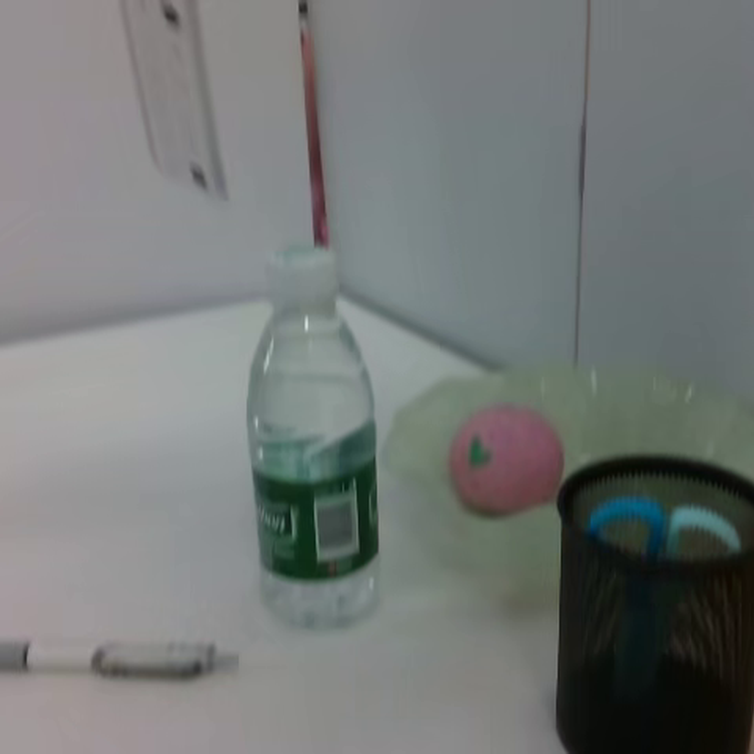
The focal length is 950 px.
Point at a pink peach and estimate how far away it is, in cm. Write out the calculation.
Position in the image: (506, 461)
Edges: (450, 477), (559, 441)
Apparent size = √((559 - 450)² + (477 - 441)²) = 115 px
Real size ≈ 6.7 cm
Distance from the camera = focal length · real size / apparent size = 950 · 6.7 / 115 = 55.3 cm
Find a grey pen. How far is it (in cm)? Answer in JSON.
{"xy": [87, 655], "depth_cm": 44.5}
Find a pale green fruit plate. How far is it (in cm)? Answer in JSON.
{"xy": [723, 423], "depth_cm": 56.5}
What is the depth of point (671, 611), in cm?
33.8
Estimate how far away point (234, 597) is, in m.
0.49
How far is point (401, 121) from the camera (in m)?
0.83
